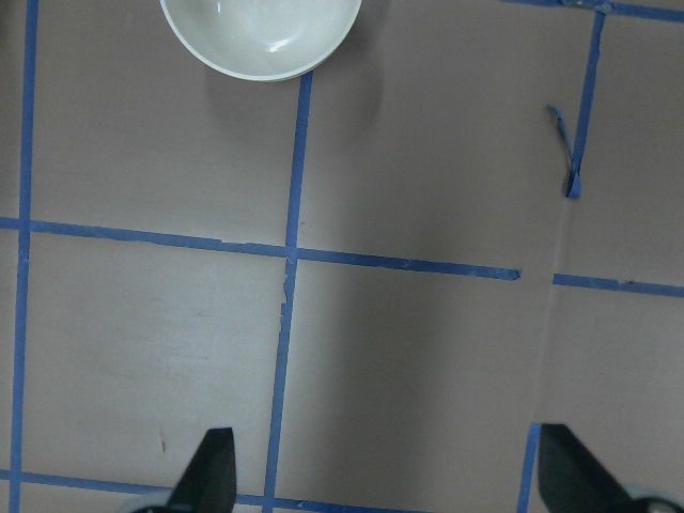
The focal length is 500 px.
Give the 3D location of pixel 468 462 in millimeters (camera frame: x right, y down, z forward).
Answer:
(116, 191, 465)

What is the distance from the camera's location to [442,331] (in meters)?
0.450

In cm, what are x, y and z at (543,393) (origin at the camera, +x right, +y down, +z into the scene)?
(18.3, 12.5, 45.8)

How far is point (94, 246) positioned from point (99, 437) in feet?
0.587

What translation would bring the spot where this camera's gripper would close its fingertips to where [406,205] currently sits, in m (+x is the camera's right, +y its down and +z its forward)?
(0.042, -0.104, 0.278)

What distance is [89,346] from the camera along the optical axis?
45.1 centimetres

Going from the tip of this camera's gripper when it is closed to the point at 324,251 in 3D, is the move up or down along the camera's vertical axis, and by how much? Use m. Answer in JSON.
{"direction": "up", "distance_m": 0.064}

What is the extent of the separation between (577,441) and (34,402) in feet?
1.588

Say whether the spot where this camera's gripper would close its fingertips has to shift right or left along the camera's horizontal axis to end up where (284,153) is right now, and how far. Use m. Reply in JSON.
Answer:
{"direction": "left", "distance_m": 0.065}

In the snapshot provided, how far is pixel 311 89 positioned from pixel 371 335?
0.223m

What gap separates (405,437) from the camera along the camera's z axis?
462 mm

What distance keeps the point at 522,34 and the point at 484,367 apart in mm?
294

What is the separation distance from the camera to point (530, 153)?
0.434 metres

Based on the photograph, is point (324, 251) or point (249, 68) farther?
point (324, 251)

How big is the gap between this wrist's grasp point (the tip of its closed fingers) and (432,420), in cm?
32.2

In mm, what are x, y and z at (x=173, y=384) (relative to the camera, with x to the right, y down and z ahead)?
(-157, 116, 455)

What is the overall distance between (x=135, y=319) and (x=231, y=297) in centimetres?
9.0

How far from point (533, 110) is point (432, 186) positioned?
4.28 inches

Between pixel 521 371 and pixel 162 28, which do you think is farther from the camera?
pixel 521 371

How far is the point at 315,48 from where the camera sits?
396mm

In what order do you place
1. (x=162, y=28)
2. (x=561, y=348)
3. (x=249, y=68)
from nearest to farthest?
(x=249, y=68) → (x=162, y=28) → (x=561, y=348)

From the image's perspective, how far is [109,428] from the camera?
46.0 cm

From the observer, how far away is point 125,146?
1.418ft

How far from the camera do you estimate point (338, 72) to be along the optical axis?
426 mm

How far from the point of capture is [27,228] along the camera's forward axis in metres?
0.439

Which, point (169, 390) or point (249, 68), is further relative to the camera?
point (169, 390)

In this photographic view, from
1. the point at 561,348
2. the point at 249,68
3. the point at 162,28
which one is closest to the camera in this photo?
the point at 249,68
